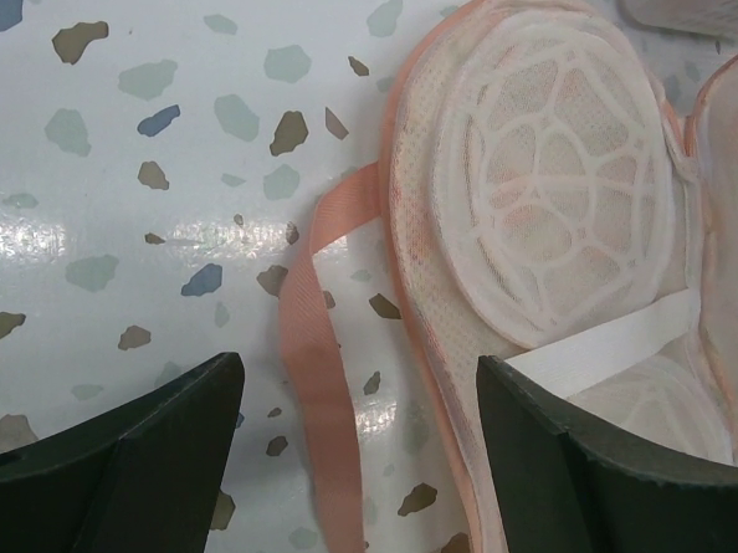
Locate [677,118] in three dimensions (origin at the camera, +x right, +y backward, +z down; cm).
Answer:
(17.2, -26.2, -8.8)

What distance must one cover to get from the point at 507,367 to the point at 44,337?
0.141m

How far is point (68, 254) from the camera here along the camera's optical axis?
157 millimetres

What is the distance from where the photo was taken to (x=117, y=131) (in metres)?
0.165

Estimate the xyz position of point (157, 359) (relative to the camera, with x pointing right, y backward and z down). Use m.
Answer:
(-0.071, -0.165, 0.028)

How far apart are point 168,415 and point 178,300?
0.079 metres

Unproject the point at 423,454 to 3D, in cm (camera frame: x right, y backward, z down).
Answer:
(2.3, -20.1, 7.5)

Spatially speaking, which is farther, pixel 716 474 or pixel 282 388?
pixel 282 388

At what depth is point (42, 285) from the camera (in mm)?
154

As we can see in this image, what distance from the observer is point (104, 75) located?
165 millimetres

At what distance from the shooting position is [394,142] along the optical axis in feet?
0.586

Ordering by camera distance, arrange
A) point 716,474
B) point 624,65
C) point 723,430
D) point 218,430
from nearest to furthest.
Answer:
point 716,474 → point 218,430 → point 624,65 → point 723,430

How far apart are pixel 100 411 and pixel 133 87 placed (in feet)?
0.358

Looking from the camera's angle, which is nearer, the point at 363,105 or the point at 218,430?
the point at 218,430

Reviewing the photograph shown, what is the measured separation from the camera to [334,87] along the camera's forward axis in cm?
19.8

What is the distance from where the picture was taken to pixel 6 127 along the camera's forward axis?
15.4 centimetres

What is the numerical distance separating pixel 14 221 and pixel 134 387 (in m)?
0.063

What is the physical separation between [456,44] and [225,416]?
0.534ft

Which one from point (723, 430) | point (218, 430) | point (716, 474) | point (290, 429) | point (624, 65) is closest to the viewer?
point (716, 474)

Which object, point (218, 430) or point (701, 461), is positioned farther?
point (218, 430)

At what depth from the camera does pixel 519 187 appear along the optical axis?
0.715ft

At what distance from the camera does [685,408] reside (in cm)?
24.6

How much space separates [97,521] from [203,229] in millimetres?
115
